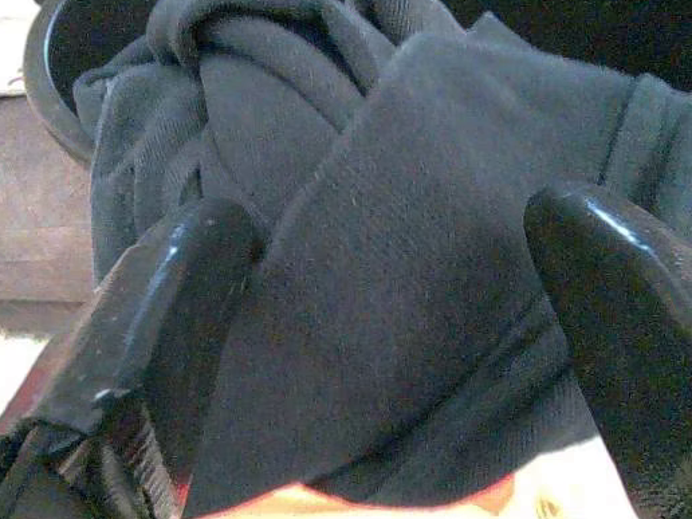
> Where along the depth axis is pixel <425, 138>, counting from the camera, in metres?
0.109 metres
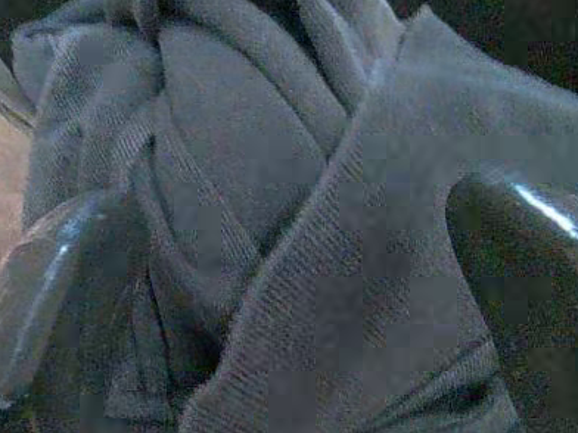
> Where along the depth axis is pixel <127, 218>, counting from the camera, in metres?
0.091 metres
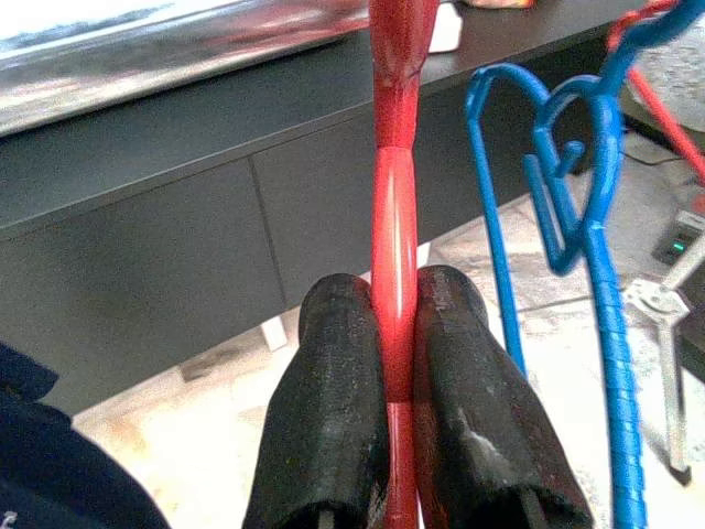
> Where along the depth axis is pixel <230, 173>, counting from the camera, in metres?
0.541 metres
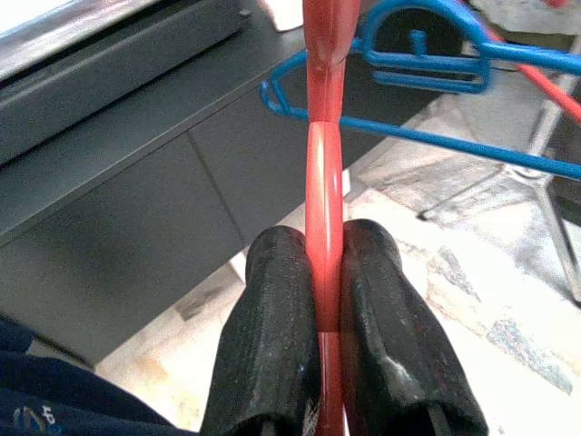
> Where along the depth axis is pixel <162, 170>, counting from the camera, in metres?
0.599 metres
